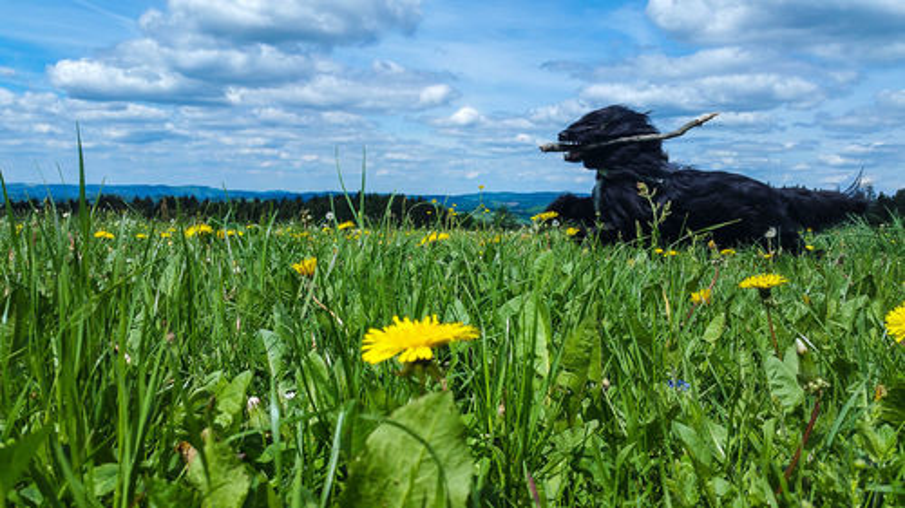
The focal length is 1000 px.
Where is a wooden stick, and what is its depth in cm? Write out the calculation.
Pixel: (628, 138)
Endpoints: (542, 150), (717, 112)
Size in the image = sqrt((717 - 542)^2 + (150 - 112)^2) = 179 px
Actual size: about 43.3 cm
Depth = focal length * actual size / size in the image = 1000 * 43.3 / 179 = 241.9 cm
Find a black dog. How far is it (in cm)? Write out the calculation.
Pixel: (683, 190)
Endpoints: (560, 147), (860, 212)
Size in the image = sqrt((860 - 560)^2 + (212 - 147)^2) = 307 px
Actual size: about 70.8 cm
Depth = focal length * actual size / size in the image = 1000 * 70.8 / 307 = 230.6 cm
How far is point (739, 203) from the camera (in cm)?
222.9
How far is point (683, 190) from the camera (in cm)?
226.5
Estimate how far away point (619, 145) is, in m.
2.352
